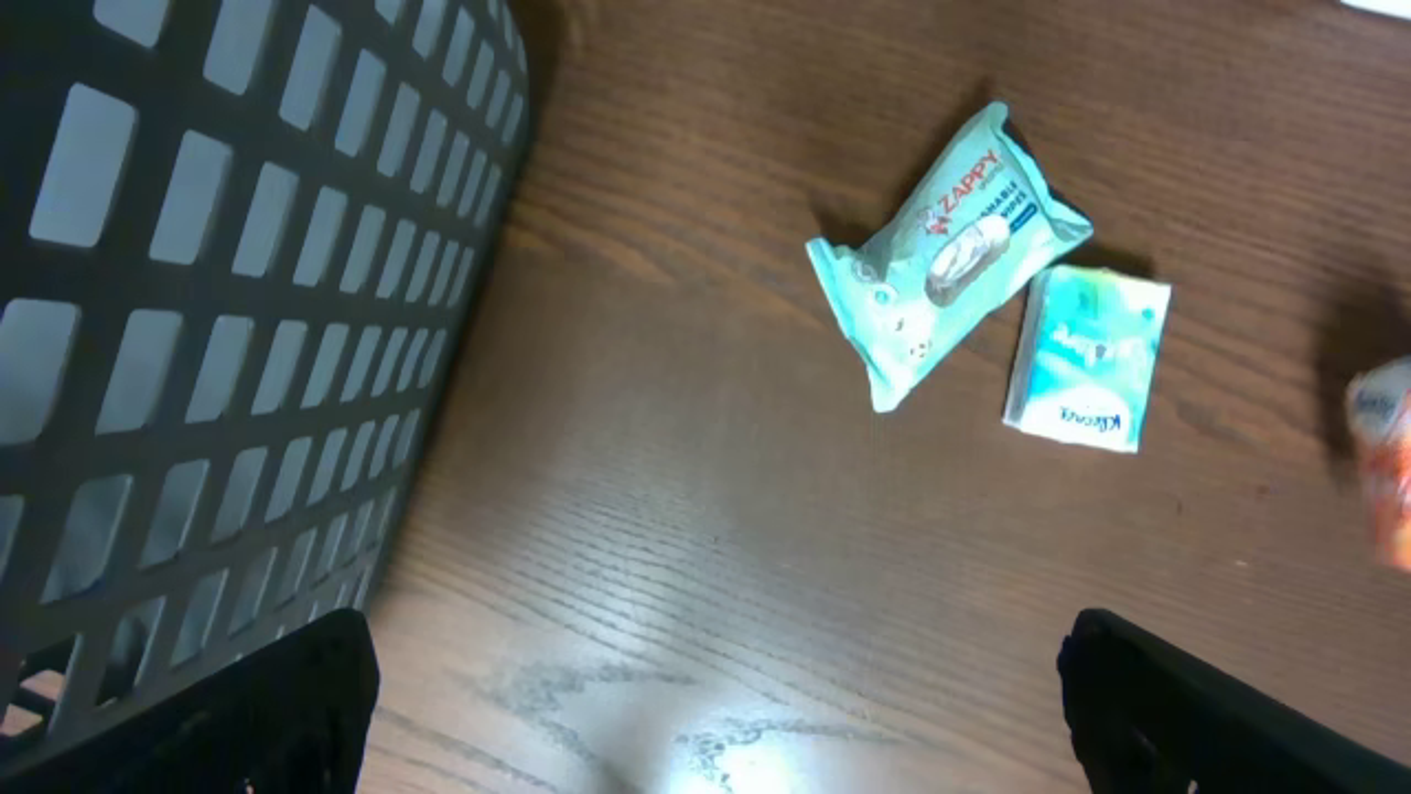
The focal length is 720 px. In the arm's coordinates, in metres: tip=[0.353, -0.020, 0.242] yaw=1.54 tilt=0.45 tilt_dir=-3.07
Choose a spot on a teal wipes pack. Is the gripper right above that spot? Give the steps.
Teal wipes pack: pixel (982, 228)
Spot straight below the gripper: (735, 465)
Gap right in the image ≈ 0.102 m
Gap up in the image ≈ 0.104 m
Image right, in the arm's axes = (cos(yaw), sin(yaw)) = (cos(1.54), sin(1.54)) = (0.031, 1.000)
Image up, in the arm's axes = (-sin(yaw), cos(yaw)) = (-1.000, 0.031)
Move = gap right × image right + gap up × image up = 0.102 × (0.031, 1.000) + 0.104 × (-1.000, 0.031) = (-0.101, 0.105) m
Goal = tip + move = (0.353, -0.020) + (-0.101, 0.105) = (0.252, 0.085) m
Distance to move = √((-0.101)² + 0.105²) = 0.146 m
Lined up (within 0.02 m)? 0.146 ≥ 0.02, so no
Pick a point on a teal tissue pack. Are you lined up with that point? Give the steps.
Teal tissue pack: pixel (1094, 316)
Spot straight below the gripper: (735, 465)
Gap right in the image ≈ 0.153 m
Gap up in the image ≈ 0.070 m
Image right, in the arm's axes = (cos(yaw), sin(yaw)) = (cos(1.54), sin(1.54)) = (0.031, 1.000)
Image up, in the arm's axes = (-sin(yaw), cos(yaw)) = (-1.000, 0.031)
Move = gap right × image right + gap up × image up = 0.153 × (0.031, 1.000) + 0.070 × (-1.000, 0.031) = (-0.065, 0.155) m
Goal = tip + move = (0.353, -0.020) + (-0.065, 0.155) = (0.288, 0.135) m
Distance to move = √((-0.065)² + 0.155²) = 0.168 m
Lined up (within 0.02 m)? 0.168 ≥ 0.02, so no
